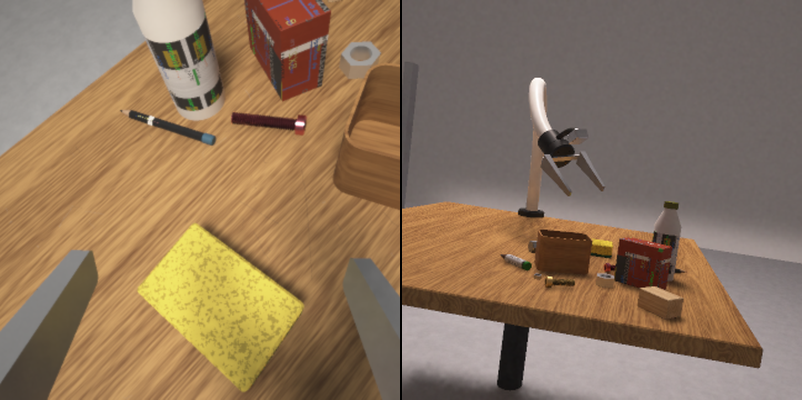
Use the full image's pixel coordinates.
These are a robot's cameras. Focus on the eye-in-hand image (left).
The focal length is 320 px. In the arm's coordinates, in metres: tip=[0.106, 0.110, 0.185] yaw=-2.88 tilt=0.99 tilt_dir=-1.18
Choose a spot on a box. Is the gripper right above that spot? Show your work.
Box: at (289, 42)
Going straight down, the gripper lands at: (253, 308)
Offset right in the image ≈ 0.037 m
Offset up in the image ≈ 0.208 m
Image right, in the arm's axes = (cos(yaw), sin(yaw)) = (cos(-2.88), sin(-2.88)) = (-0.966, -0.259)
Image up, in the arm's axes = (-sin(yaw), cos(yaw)) = (0.259, -0.966)
Move = offset right × image right + offset up × image up = 0.037 × (-0.966, -0.259) + 0.208 × (0.259, -0.966) = (0.018, -0.211) m
Target = tip + move = (0.106, 0.110) + (0.018, -0.211) = (0.124, -0.101) m
Distance to move = √(0.018² + (-0.211)²) = 0.212 m
Lined up (within 0.02 m)? 0.212 ≥ 0.02, so no
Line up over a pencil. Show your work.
Pencil: at (171, 127)
Going straight down, the gripper lands at: (253, 308)
Offset right in the image ≈ -0.082 m
Offset up in the image ≈ 0.178 m
Image right, in the arm's axes = (cos(yaw), sin(yaw)) = (cos(-2.88), sin(-2.88)) = (-0.966, -0.259)
Image up, in the arm's axes = (-sin(yaw), cos(yaw)) = (0.259, -0.966)
Move = offset right × image right + offset up × image up = -0.082 × (-0.966, -0.259) + 0.178 × (0.259, -0.966) = (0.125, -0.151) m
Target = tip + move = (0.106, 0.110) + (0.125, -0.151) = (0.231, -0.041) m
Distance to move = √(0.125² + (-0.151)²) = 0.196 m
Lined up to begin with (within 0.02 m)? 0.196 ≥ 0.02, so no
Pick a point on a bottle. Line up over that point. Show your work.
Bottle: at (183, 53)
Going straight down, the gripper lands at: (253, 308)
Offset right in the image ≈ -0.049 m
Offset up in the image ≈ 0.192 m
Image right, in the arm's axes = (cos(yaw), sin(yaw)) = (cos(-2.88), sin(-2.88)) = (-0.966, -0.259)
Image up, in the arm's axes = (-sin(yaw), cos(yaw)) = (0.259, -0.966)
Move = offset right × image right + offset up × image up = -0.049 × (-0.966, -0.259) + 0.192 × (0.259, -0.966) = (0.097, -0.173) m
Target = tip + move = (0.106, 0.110) + (0.097, -0.173) = (0.203, -0.063) m
Distance to move = √(0.097² + (-0.173)²) = 0.198 m
Lined up to begin with (within 0.02 m)? 0.198 ≥ 0.02, so no
